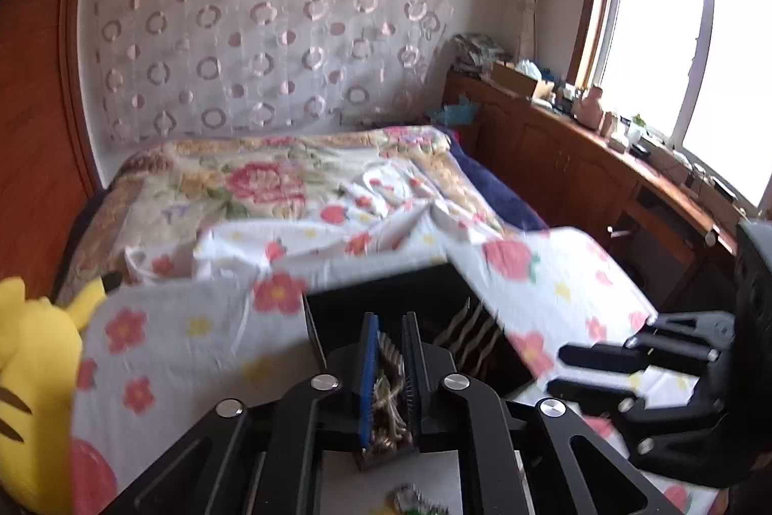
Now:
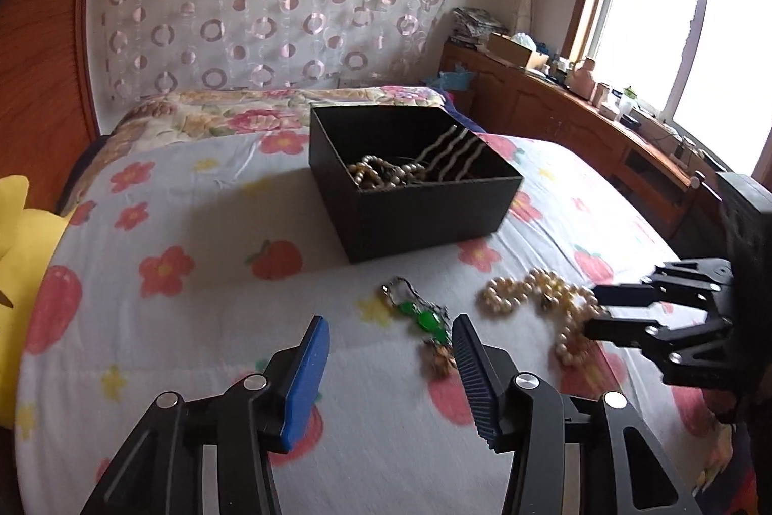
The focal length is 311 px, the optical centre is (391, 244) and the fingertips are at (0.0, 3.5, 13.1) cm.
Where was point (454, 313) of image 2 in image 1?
[454, 509]
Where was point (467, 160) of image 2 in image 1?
[481, 355]
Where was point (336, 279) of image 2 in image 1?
[349, 489]
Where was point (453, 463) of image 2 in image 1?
out of view
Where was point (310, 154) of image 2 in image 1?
[306, 319]
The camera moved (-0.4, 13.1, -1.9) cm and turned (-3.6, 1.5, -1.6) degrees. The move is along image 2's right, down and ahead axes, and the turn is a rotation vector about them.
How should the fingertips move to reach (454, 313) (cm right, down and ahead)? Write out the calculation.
Same point in image 1: (454, 509)
Lens distortion: too large to triangulate
Estimated depth ~ 18.4 cm
Right of the camera = (x - centre x) * depth / focal length = (454 - 391) * 18.4 / 311 = 3.7 cm
Down from the camera = (y - centre y) * depth / focal length = (313 - 244) * 18.4 / 311 = 4.1 cm
From the fingertips = (right, down, depth) - fingertips = (3.7, 4.1, 18.4) - (0.0, 3.5, 13.1) = (3.7, 0.6, 5.3) cm
Would closing now pinch that exact spot? no
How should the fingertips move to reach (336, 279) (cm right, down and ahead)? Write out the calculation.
Same point in image 1: (349, 489)
Lens distortion: too large to triangulate
Estimated depth ~ 18.8 cm
Right of the camera = (x - centre x) * depth / focal length = (336 - 391) * 18.8 / 311 = -3.3 cm
Down from the camera = (y - centre y) * depth / focal length = (279 - 244) * 18.8 / 311 = 2.1 cm
From the fingertips = (right, down, depth) - fingertips = (-3.3, 2.1, 18.8) - (0.0, 3.5, 13.1) = (-3.3, -1.4, 5.7) cm
Would closing now pinch that exact spot? no
